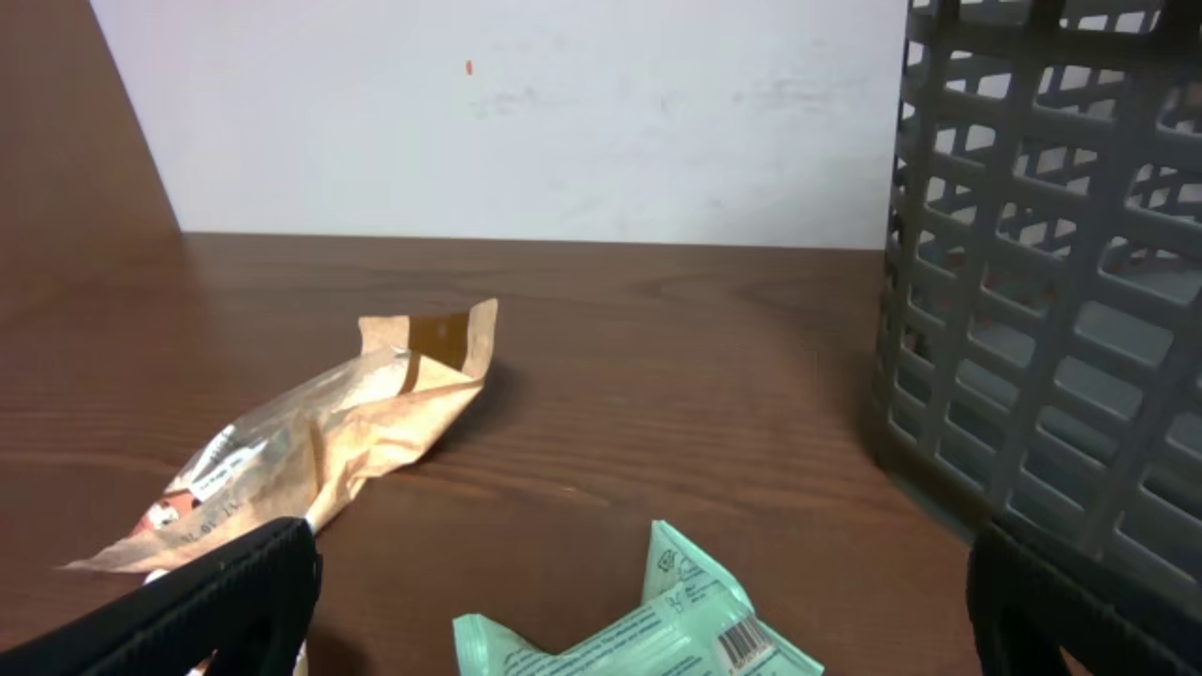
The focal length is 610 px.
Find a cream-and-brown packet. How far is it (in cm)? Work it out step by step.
Position in the image: (286, 466)
Endpoints: (261, 408), (342, 508)
Size in pixels = sqrt((342 - 261)**2 + (508 - 408)**2) = 129 px
Physical size ~ 6.5 cm
Depth = focal length * physical size / size in pixels = 610 * 6.5 / 129 = 30.7 cm
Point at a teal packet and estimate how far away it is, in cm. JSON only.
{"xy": [690, 635], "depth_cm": 21.5}
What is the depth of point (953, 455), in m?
0.29
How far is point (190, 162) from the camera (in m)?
0.63
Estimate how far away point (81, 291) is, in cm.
54.4
